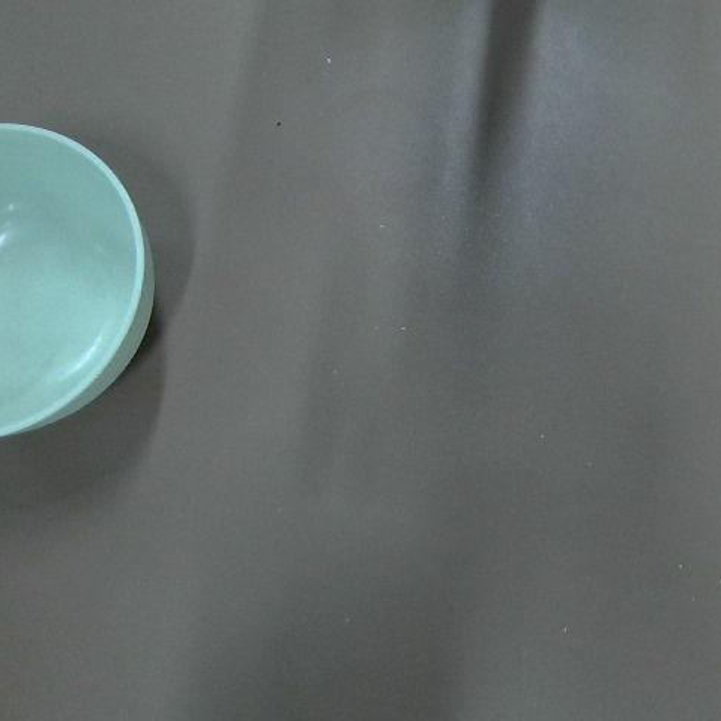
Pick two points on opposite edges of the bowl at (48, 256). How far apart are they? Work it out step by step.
Physical size: about 12.3 cm
Opposite edges: (50, 131), (50, 422)
Size in the image = 422 - 131 = 291 px
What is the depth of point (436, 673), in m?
0.300
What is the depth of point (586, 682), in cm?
29.8
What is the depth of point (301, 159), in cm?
35.0
